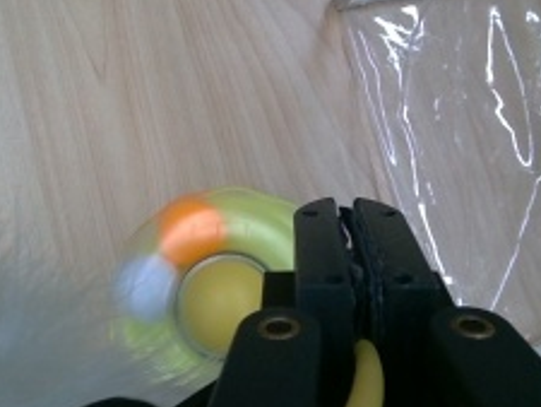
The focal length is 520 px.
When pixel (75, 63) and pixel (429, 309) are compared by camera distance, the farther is pixel (75, 63).
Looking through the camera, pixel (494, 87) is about 0.324 m away.
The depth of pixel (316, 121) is 0.303 m.
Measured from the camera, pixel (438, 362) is 0.070 m away.
